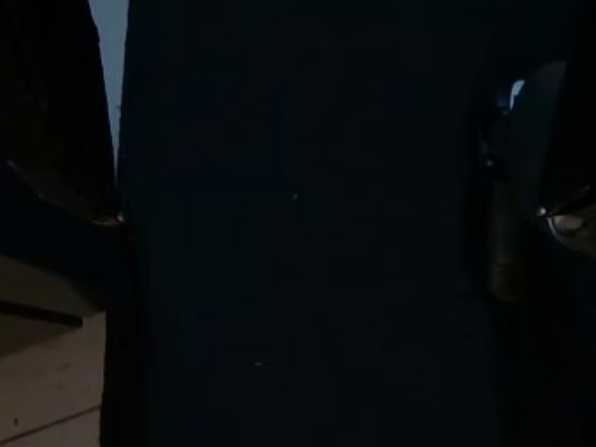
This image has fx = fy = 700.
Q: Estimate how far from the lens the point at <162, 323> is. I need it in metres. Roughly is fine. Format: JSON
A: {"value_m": 0.65}
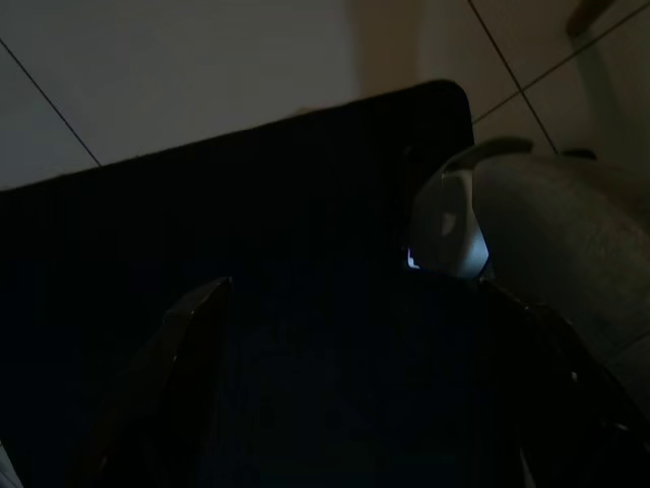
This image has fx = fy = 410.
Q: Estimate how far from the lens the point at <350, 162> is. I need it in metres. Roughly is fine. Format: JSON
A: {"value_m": 0.56}
